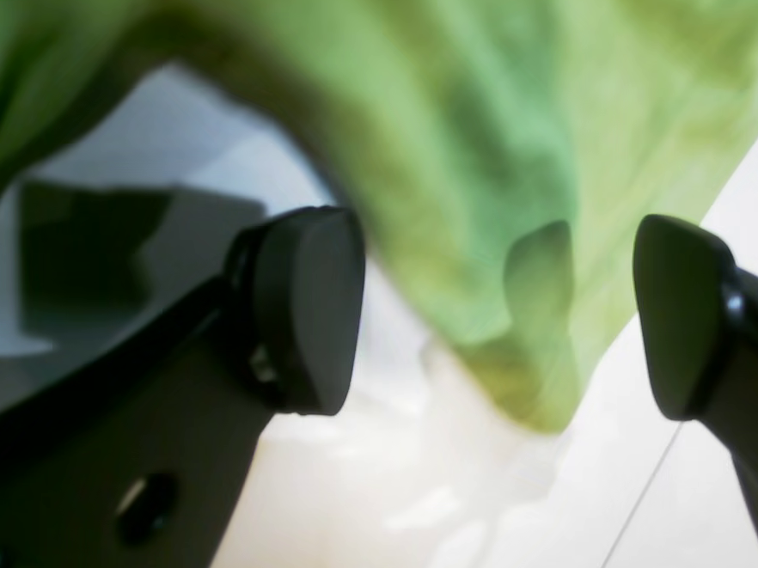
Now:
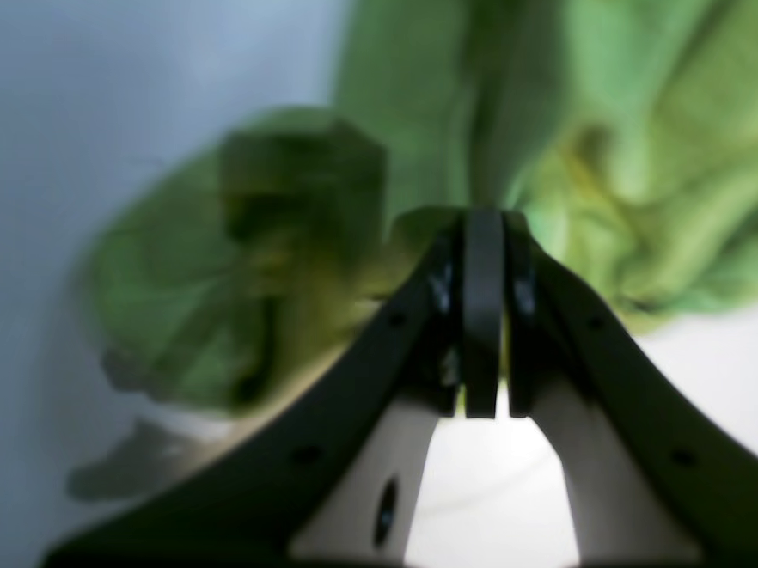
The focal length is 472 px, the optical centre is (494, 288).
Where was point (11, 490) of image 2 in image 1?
out of view
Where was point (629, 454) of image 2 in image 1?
on the gripper
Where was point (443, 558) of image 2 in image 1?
out of view
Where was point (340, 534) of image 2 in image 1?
on the gripper
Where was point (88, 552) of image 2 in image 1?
on the gripper
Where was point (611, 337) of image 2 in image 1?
on the gripper
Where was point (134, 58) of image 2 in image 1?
out of view
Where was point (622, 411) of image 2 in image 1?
on the gripper
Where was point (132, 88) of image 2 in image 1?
out of view
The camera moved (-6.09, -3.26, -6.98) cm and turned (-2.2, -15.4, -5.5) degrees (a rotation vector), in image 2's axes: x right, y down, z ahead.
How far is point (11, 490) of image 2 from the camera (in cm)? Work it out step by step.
Same point in image 1: out of view, so can't triangulate
Depth ~ 16.7 cm
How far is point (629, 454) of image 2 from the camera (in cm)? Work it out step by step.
Same point in image 1: it moves with the camera, so can't triangulate
Depth ~ 5.8 cm
